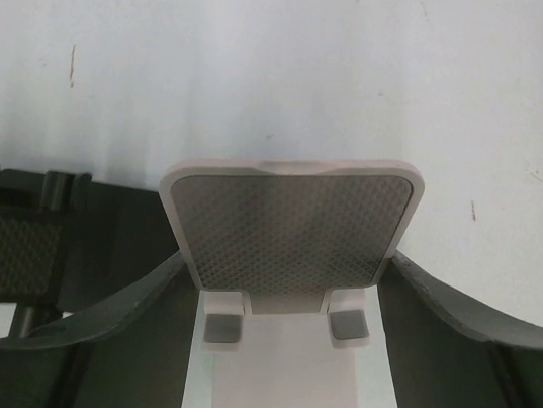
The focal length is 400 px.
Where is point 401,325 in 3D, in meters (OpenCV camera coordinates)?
(0.037, 0.034, 0.110)

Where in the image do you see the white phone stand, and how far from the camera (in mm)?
(290,232), 113 mm

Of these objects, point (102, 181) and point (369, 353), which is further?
point (102, 181)

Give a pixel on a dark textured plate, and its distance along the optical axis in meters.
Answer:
[9,247], 0.148 meters

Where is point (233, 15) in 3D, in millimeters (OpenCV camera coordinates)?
(-23, -112, 236)

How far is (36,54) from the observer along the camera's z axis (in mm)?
245

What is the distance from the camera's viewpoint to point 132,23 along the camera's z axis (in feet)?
0.791

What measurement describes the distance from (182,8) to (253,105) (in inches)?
2.98

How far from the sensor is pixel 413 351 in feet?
0.326

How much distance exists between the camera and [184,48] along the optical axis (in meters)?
0.236

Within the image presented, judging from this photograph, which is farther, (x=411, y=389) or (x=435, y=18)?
(x=435, y=18)

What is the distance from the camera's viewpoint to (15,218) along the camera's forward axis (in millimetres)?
149

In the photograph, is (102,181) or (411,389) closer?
(411,389)

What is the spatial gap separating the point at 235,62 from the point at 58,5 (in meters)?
0.117

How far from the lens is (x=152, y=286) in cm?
10.5

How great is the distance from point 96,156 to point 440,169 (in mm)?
197

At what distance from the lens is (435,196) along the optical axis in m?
0.213

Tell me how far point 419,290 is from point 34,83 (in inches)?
9.81

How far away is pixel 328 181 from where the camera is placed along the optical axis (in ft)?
0.320
